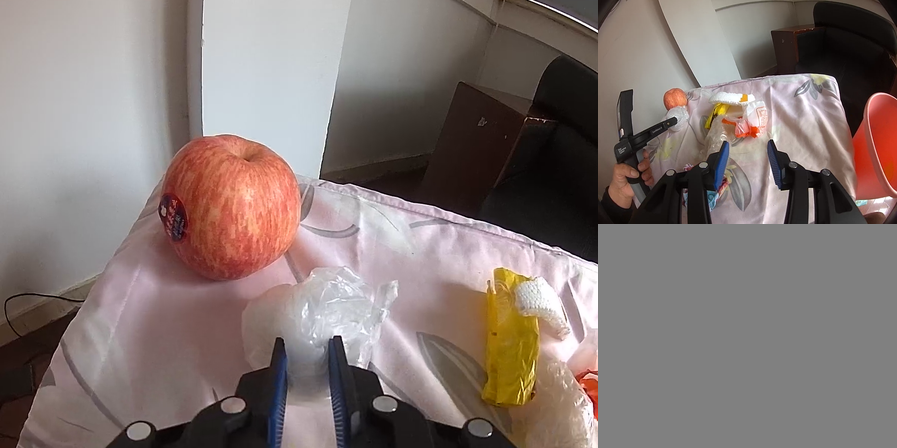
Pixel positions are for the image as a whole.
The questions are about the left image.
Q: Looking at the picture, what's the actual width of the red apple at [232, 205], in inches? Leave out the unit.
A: 3.0
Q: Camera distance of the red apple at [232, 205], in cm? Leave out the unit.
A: 13.9
